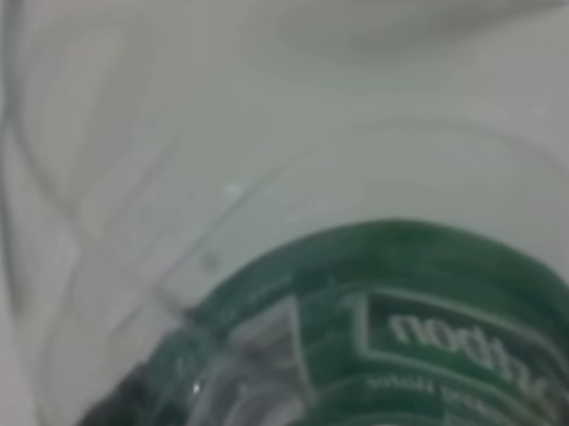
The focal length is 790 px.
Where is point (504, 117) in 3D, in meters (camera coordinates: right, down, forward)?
(0.071, -0.031, 0.249)

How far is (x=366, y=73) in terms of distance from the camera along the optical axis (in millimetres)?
262

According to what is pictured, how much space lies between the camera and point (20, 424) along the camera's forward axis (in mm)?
160

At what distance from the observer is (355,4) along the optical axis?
10.90 inches

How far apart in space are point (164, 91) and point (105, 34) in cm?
3.3

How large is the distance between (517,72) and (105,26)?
14.0 centimetres

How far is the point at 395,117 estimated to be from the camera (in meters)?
0.250

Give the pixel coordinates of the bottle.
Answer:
(363, 275)

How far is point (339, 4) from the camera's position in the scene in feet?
0.909

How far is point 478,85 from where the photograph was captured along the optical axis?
25.8 centimetres

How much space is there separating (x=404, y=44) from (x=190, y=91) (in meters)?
0.075

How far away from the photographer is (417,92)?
0.256 m

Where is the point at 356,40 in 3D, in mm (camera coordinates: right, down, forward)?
(25, -59, 269)

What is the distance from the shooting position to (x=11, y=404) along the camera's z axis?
16.4 centimetres

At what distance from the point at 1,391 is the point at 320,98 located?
13.4 cm
